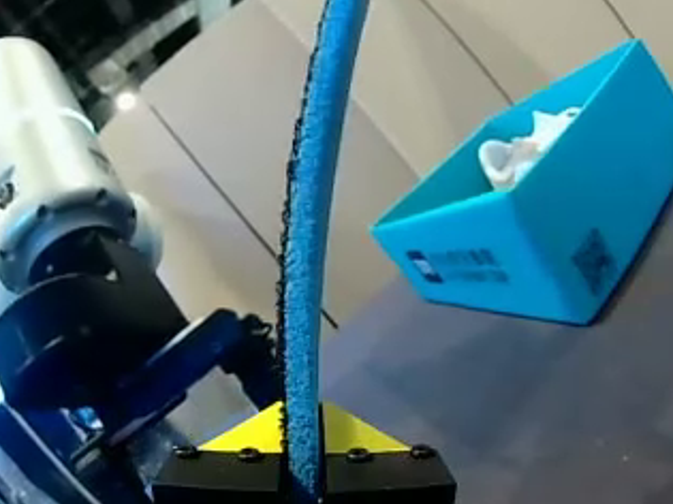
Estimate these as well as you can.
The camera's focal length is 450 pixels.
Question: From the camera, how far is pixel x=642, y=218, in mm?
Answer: Estimated at 360 mm.

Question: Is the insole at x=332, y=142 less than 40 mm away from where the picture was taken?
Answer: nope

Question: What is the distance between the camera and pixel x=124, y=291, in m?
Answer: I'd say 0.18 m.

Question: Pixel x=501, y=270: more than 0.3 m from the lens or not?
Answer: yep

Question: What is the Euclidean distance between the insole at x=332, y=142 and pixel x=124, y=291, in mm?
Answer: It's about 140 mm.

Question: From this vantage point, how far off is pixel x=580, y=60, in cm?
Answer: Approximately 191 cm.

